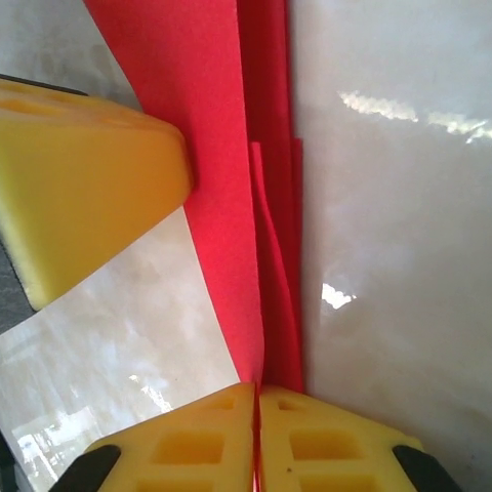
Input: What movement along the gripper's own three axes takes its tips to the matte red paper sheet at (203, 64)?
Output: 1.1 cm left, 7.1 cm up, 1.3 cm forward
